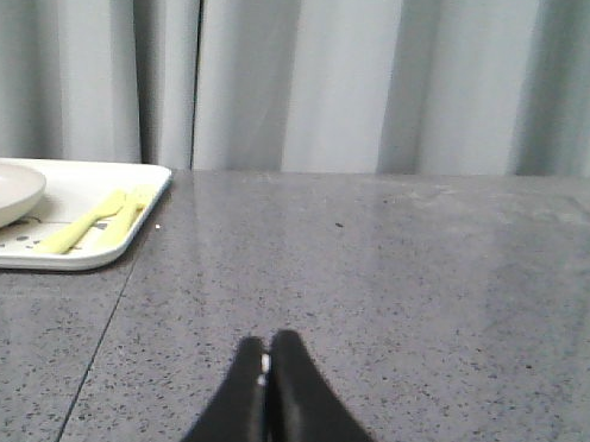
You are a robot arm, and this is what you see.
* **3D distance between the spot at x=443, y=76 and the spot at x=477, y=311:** 16.4 inches.
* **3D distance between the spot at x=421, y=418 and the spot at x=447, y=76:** 21.1 inches.
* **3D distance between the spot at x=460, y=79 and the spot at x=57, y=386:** 23.6 inches.
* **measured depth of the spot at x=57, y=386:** 11.3 inches.
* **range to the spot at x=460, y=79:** 28.6 inches.
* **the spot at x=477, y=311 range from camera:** 15.4 inches.
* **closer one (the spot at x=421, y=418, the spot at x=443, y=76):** The spot at x=421, y=418.
